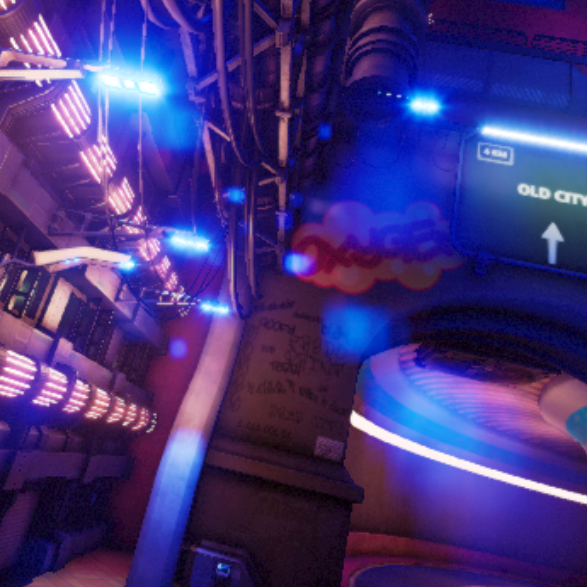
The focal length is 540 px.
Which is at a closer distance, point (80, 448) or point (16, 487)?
point (16, 487)

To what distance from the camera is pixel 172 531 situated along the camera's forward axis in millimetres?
15371

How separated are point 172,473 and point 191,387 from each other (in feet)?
9.56

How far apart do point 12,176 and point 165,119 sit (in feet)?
26.6

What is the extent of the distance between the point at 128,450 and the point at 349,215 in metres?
12.7

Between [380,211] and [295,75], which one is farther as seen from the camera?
[380,211]

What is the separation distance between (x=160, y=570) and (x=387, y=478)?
106ft

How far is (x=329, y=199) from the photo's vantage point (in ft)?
74.3

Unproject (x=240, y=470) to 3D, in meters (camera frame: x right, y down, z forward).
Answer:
(-1.82, 5.73, 18.93)

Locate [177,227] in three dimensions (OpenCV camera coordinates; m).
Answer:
(-4.71, -2.77, 21.58)

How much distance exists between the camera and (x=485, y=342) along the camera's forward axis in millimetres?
26000

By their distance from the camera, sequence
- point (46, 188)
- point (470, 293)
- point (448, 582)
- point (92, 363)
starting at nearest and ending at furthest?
point (46, 188) < point (92, 363) < point (470, 293) < point (448, 582)

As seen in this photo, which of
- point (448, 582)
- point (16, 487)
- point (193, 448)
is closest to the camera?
point (16, 487)

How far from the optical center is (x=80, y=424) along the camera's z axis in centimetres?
1643

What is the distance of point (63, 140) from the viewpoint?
9927 mm

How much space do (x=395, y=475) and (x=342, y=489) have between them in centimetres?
2901

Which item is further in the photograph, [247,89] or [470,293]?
[470,293]

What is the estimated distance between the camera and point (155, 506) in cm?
1552

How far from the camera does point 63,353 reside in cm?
1256

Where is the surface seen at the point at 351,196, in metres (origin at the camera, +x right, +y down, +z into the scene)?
(2.39, -4.19, 22.72)

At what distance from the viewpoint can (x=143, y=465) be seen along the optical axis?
70.4 ft

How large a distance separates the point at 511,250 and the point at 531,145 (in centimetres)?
503

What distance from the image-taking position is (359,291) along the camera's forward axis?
2157 cm
